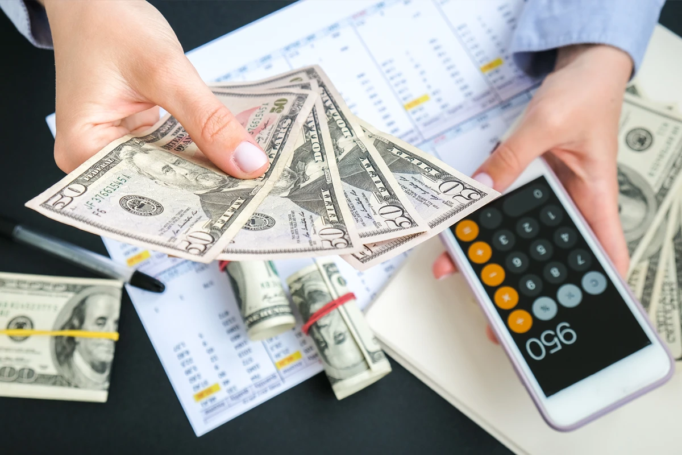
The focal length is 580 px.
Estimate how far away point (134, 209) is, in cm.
22.3
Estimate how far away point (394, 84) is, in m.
0.34
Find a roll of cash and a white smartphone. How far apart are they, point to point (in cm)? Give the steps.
Roll of cash: at (338, 329), depth ~ 28.8 cm
White smartphone: at (558, 301), depth ~ 28.8 cm
Gap across the image ~ 11.0 cm
Depth gap = 28.8 - 28.8 = 0.0 cm
Straight-line distance = sqrt(gap across the image**2 + depth gap**2) = sqrt(11.0**2 + 0.0**2) = 11.0 cm
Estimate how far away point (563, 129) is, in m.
0.30
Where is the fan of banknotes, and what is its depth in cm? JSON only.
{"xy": [275, 205], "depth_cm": 23.5}
